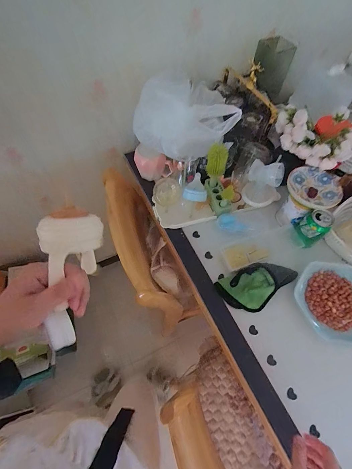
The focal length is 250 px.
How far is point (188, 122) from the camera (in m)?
0.561
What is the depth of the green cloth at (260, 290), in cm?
60.8
